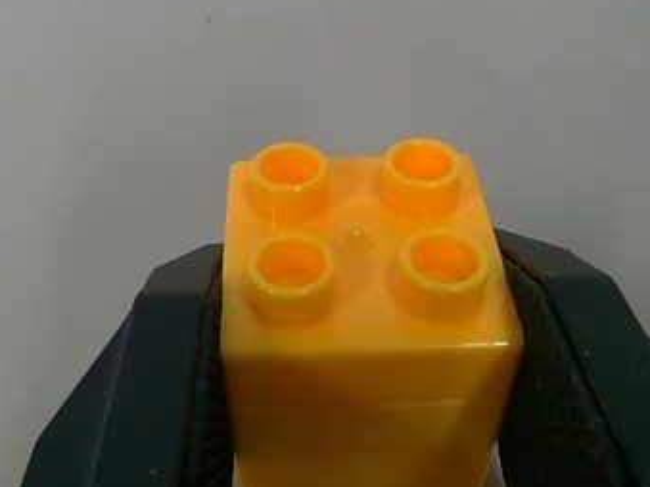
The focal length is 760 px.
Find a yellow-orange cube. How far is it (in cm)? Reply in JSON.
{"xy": [369, 340], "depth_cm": 7.6}
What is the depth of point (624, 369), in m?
0.065
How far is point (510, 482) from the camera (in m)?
0.084
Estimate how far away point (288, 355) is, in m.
0.075
